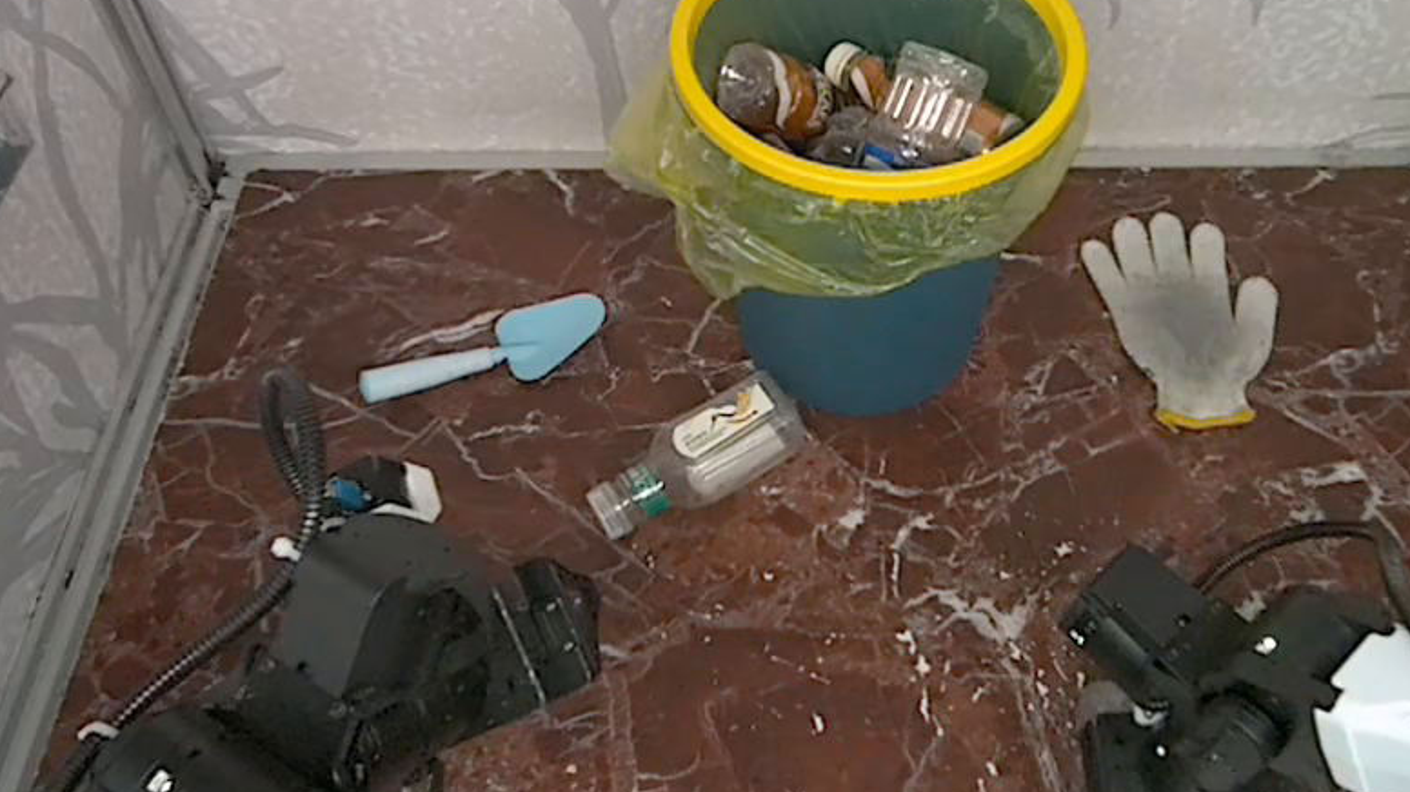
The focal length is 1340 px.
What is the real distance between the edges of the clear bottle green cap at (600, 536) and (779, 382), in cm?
17.1
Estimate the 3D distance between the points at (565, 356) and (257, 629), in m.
0.564
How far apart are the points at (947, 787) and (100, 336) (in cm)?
77.8
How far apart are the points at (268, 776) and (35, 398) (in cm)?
66.3
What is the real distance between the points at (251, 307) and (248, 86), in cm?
21.9
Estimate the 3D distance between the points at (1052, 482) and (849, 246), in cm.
30.3
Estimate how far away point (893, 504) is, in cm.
101.8
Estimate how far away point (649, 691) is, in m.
0.922
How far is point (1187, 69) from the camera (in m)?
1.220
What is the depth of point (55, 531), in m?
1.054
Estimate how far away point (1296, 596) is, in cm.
63.4
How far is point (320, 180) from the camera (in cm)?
124.0
